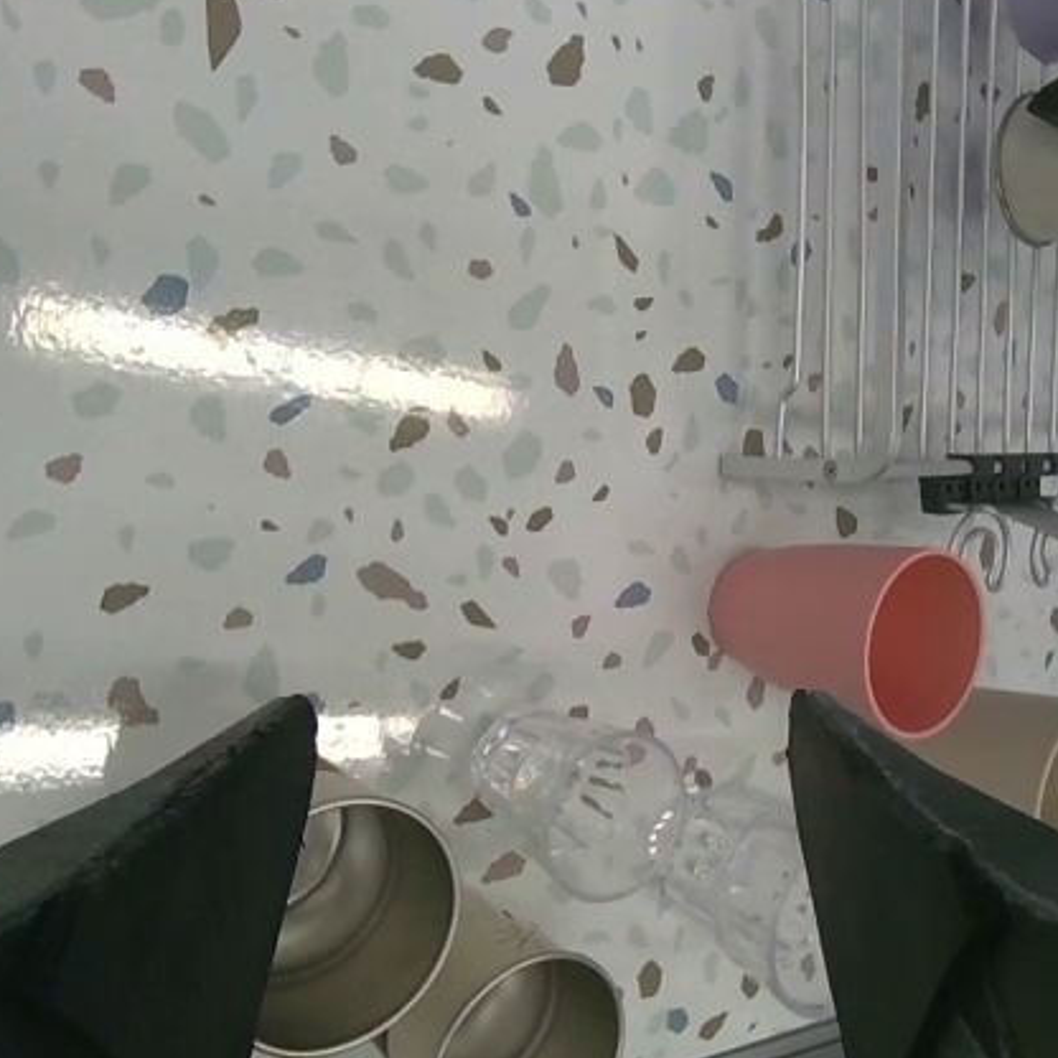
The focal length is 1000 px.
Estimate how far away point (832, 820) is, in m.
0.122
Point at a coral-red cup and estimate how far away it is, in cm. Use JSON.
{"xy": [860, 624], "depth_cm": 37.9}
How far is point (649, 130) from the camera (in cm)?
42.5
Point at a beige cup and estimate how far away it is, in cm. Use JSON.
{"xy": [504, 1054], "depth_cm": 38.2}
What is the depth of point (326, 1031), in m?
0.301
